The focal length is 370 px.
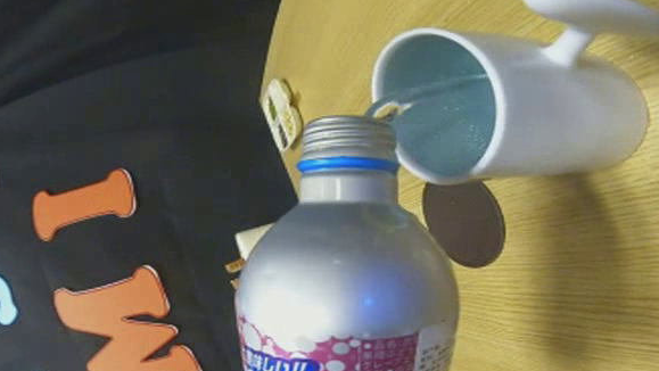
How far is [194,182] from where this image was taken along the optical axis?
2.296ft

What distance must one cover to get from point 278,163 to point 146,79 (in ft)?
1.190

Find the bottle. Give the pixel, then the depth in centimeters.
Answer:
(345, 329), 7.8 centimeters

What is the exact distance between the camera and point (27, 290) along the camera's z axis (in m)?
0.560

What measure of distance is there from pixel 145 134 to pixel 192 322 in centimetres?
44.4

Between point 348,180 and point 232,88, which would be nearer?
point 348,180

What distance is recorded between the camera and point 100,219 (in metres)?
0.635

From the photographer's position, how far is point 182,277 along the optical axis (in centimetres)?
66.0

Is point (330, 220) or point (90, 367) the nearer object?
point (330, 220)

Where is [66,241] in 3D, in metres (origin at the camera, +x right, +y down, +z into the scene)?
(-0.524, 0.092, 0.607)

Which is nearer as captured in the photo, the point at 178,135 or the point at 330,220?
the point at 330,220

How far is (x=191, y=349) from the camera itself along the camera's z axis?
0.635 m

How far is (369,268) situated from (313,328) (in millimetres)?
21

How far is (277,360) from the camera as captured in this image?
82mm

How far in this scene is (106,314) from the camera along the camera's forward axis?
0.600 meters

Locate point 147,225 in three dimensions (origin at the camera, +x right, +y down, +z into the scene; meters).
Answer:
(-0.351, 0.073, 0.660)

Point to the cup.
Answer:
(504, 107)

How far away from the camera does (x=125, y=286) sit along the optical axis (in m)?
0.622

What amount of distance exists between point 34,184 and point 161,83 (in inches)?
14.00
